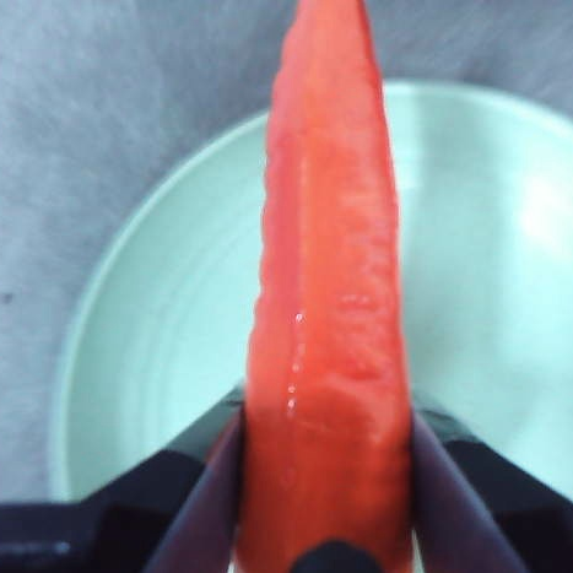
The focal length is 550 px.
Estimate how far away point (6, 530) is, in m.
0.055
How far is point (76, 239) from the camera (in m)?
0.231
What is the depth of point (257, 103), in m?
0.227
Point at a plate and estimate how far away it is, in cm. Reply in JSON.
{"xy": [538, 282], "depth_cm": 18.1}
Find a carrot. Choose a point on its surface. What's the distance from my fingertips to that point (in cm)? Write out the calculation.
Where the fingertips would meet: at (325, 399), depth ≈ 13.4 cm
Carrot: at (323, 271), depth ≈ 10.4 cm
Ahead = object depth - fingertip depth = 10.4 - 13.4 = -3.0 cm
Right of the fingertips ≈ 0.0 cm
Down from the fingertips ≈ -3.0 cm
Distance = √(ahead² + right² + down²) = √((-3.0)² + 0.0² + (-3.0)²) = 4.2 cm
